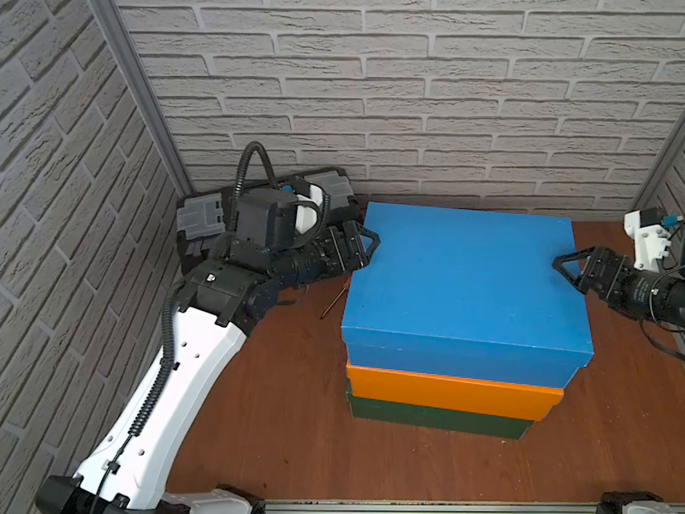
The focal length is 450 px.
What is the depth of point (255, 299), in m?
0.472
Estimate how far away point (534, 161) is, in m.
1.128
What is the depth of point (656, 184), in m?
1.128
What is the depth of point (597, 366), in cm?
96.9
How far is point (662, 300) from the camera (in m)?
0.552
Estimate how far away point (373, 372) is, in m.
0.702
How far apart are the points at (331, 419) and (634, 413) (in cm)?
60.2
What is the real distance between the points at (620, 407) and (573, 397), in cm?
9.5
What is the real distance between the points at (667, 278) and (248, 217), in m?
0.504
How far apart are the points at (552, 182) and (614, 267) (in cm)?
64.5
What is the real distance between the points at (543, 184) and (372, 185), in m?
0.448
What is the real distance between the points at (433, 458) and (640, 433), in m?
0.411
